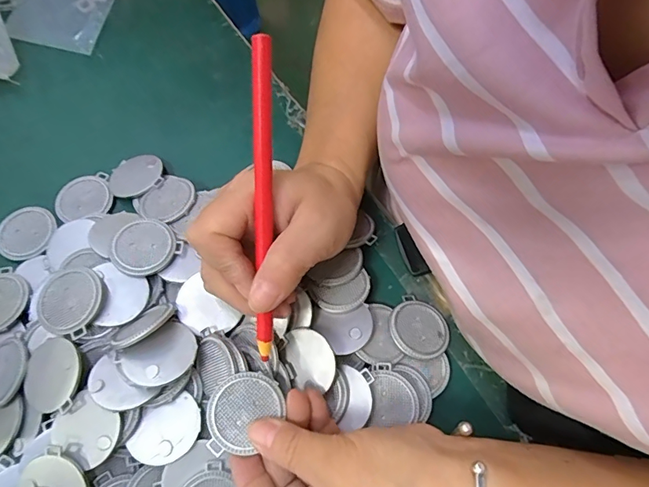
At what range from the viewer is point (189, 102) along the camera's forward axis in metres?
0.375

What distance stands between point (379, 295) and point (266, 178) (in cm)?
12.8

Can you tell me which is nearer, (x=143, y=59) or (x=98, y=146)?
(x=98, y=146)

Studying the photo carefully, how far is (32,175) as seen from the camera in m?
0.342

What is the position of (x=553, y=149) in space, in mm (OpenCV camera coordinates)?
(83, -34, 163)

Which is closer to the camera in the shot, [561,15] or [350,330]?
[561,15]

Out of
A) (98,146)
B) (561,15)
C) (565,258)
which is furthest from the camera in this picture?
(98,146)

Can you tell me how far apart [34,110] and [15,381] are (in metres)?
0.220

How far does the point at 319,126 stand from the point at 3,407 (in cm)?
25.4

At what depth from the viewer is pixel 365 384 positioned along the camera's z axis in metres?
0.265

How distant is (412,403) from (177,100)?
29.5cm

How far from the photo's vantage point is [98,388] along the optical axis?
249mm

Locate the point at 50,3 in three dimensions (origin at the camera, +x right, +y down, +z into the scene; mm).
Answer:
(-242, -212, 400)

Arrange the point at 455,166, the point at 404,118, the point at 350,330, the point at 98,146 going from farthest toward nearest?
1. the point at 98,146
2. the point at 350,330
3. the point at 404,118
4. the point at 455,166

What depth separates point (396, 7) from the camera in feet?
0.928

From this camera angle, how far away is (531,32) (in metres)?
0.167

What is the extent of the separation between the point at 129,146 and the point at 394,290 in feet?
0.754

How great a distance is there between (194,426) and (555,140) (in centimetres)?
23.0

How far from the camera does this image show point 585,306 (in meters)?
0.182

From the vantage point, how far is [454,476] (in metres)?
0.196

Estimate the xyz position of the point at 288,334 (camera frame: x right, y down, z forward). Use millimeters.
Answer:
(-21, 55, 271)

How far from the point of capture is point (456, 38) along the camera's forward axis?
0.178 m

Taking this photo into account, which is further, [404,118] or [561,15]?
[404,118]
